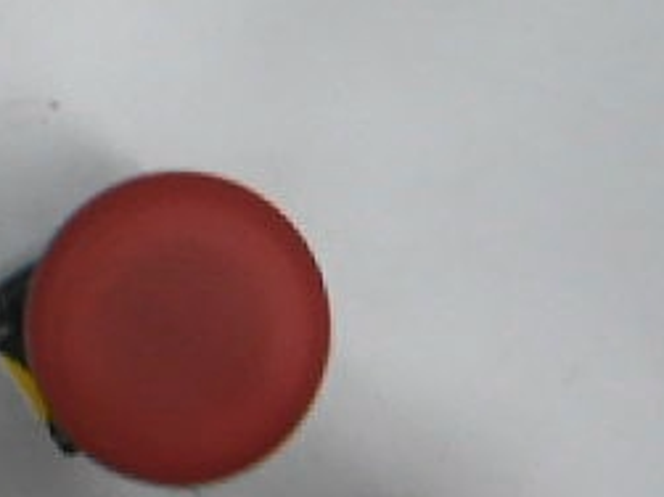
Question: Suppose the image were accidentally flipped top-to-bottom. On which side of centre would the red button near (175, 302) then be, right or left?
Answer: Left

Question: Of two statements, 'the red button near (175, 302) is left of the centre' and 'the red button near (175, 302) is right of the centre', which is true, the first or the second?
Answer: The first

